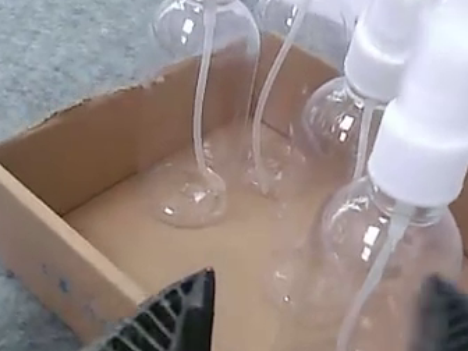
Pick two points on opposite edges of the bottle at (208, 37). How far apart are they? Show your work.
True size ~ 3.9 cm
Edges: (152, 36), (258, 38)
Size in the image = sqrt((258 - 152)**2 + (38 - 36)**2) = 106 px
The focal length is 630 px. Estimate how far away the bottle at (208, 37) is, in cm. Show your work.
Depth = focal length * true size / size in the image = 630 * 3.9 / 106 = 23.2 cm
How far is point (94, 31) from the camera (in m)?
0.380
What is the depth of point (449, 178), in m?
0.146
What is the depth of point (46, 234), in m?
0.202
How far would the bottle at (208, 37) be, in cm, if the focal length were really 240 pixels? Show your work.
Depth = focal length * true size / size in the image = 240 * 3.9 / 106 = 8.8 cm
